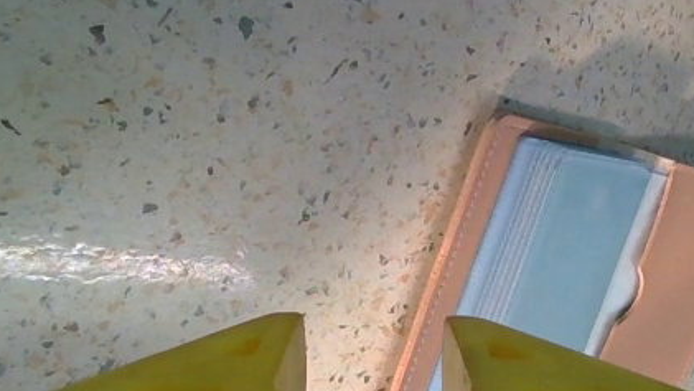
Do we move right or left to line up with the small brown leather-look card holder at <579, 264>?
Right
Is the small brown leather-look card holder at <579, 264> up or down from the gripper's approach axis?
Down
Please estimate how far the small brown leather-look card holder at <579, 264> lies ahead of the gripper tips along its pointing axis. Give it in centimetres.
9.0 centimetres
